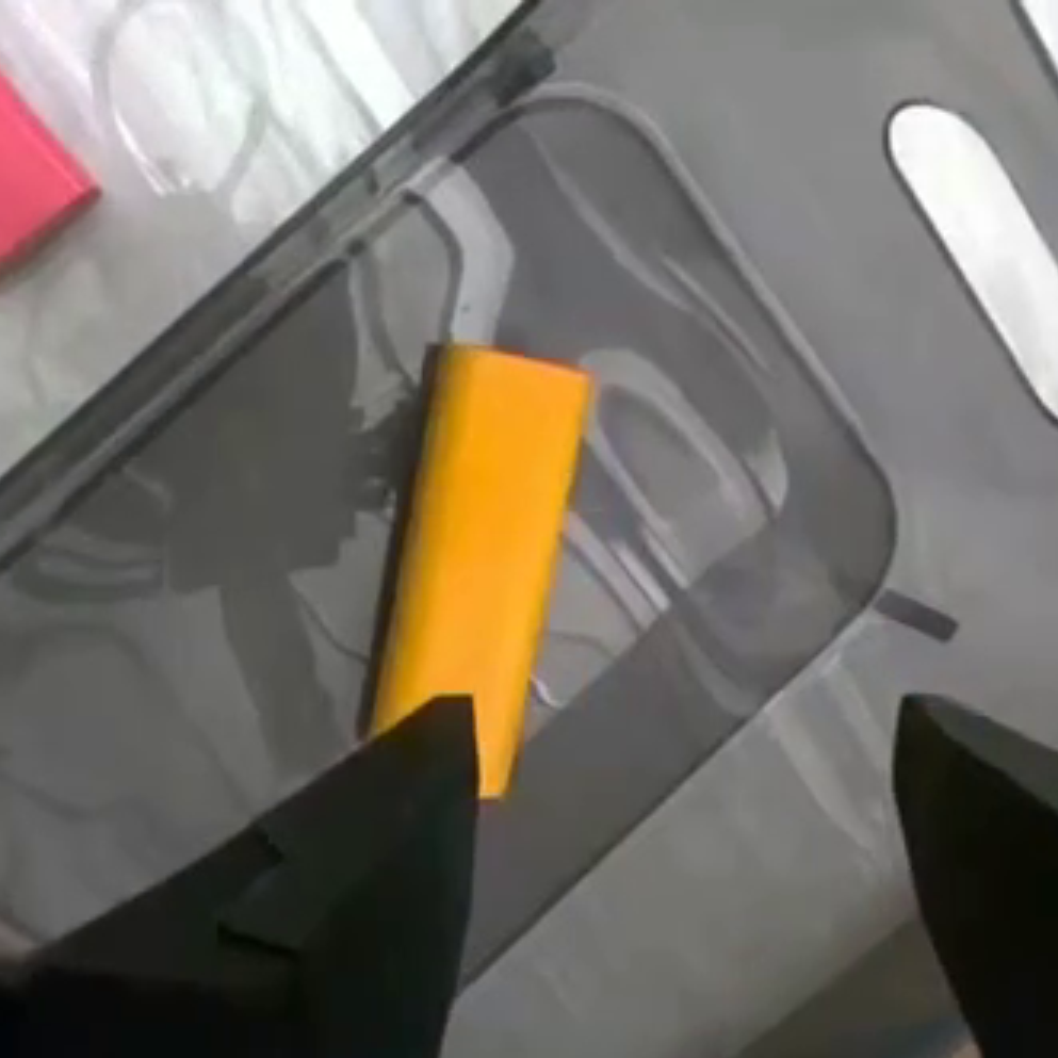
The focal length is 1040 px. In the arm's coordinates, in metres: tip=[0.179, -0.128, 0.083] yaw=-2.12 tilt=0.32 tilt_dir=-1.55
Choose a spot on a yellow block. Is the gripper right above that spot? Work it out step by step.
Yellow block: at (474, 554)
Spot straight below the gripper: (523, 607)
Offset right in the image ≈ -0.008 m
Offset up in the image ≈ 0.010 m
Image right, in the arm's axes = (cos(yaw), sin(yaw)) = (cos(-2.12), sin(-2.12)) = (-0.522, -0.853)
Image up, in the arm's axes = (-sin(yaw), cos(yaw)) = (0.853, -0.522)
Move = offset right × image right + offset up × image up = -0.008 × (-0.522, -0.853) + 0.010 × (0.853, -0.522) = (0.013, 0.002) m
New position = tip + move = (0.179, -0.128) + (0.013, 0.002) = (0.192, -0.126) m
Length of the move = √(0.013² + 0.002²) = 0.013 m
Lined up (within 0.02 m)? 0.013 < 0.02, so yes
